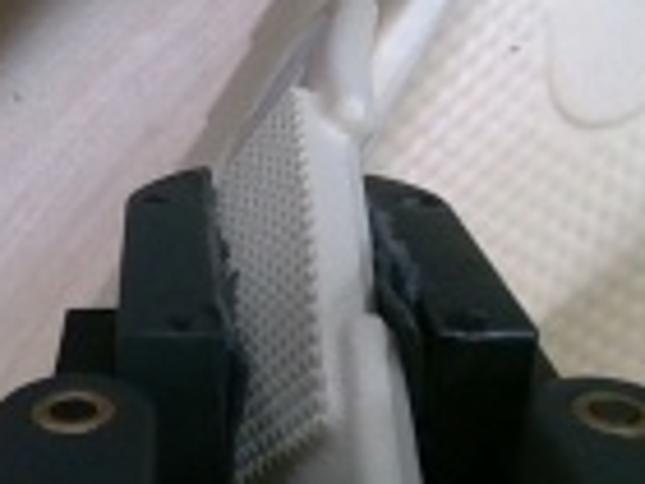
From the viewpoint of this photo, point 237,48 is 21.8 cm away.
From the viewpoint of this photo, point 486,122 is 15.8 cm away.
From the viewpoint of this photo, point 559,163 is 16.2 cm away.
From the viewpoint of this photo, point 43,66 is 20.4 cm away.
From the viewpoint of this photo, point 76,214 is 19.9 cm away.
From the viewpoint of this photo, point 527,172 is 16.1 cm away.
